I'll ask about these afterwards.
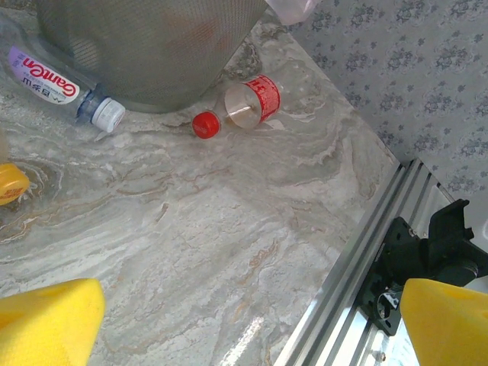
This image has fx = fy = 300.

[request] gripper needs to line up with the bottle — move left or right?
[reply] left
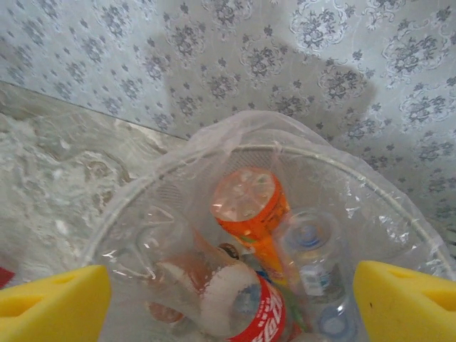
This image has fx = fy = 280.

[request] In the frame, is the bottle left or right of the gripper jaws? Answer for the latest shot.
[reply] right
